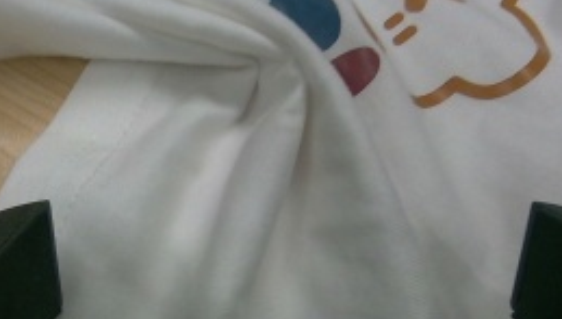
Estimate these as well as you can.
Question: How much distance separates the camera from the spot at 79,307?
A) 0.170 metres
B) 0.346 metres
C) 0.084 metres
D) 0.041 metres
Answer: C) 0.084 metres

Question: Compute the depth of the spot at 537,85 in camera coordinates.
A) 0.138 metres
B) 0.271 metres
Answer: A) 0.138 metres

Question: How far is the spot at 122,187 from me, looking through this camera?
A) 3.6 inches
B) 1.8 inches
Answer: A) 3.6 inches

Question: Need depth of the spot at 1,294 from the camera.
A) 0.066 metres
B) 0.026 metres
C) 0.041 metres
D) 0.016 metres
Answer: A) 0.066 metres

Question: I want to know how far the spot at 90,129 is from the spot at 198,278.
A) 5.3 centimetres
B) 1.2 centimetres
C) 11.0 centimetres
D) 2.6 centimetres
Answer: A) 5.3 centimetres

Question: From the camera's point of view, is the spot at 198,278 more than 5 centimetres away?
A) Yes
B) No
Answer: A) Yes

